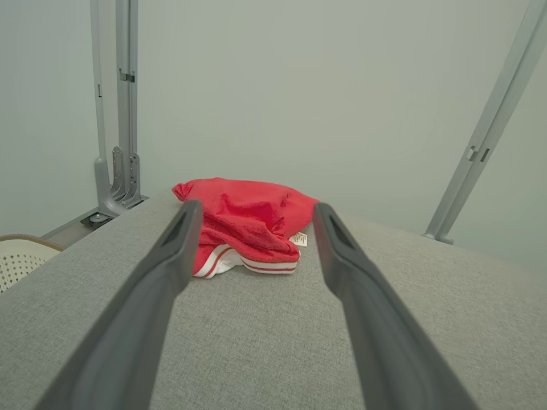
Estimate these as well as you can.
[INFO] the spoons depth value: not in the image
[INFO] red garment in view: yes
